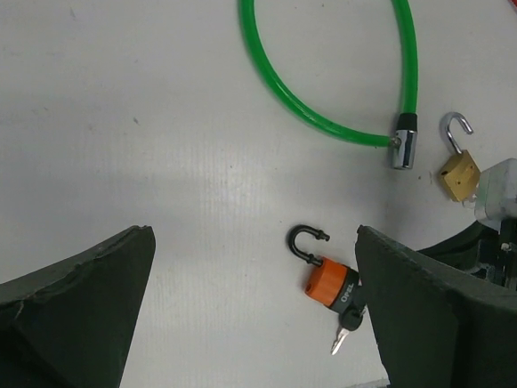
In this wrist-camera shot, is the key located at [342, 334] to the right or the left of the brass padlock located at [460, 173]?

left

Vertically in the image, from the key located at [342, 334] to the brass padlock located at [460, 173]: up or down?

up

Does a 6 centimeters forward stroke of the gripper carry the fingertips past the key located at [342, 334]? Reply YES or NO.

YES

